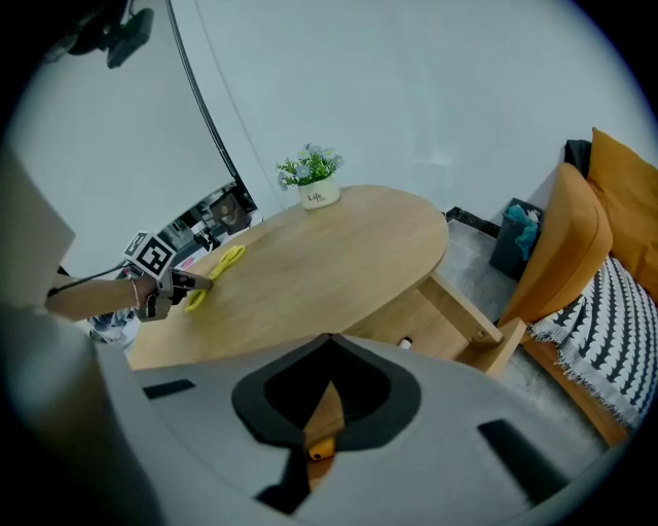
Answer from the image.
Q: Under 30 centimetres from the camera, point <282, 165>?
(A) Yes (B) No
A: (B)
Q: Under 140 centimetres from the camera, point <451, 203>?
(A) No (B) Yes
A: (B)
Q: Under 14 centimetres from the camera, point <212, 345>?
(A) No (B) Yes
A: (A)
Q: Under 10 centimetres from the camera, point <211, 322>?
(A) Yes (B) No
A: (B)
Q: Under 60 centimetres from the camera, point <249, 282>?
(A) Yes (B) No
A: (A)
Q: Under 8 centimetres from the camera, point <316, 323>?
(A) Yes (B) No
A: (B)
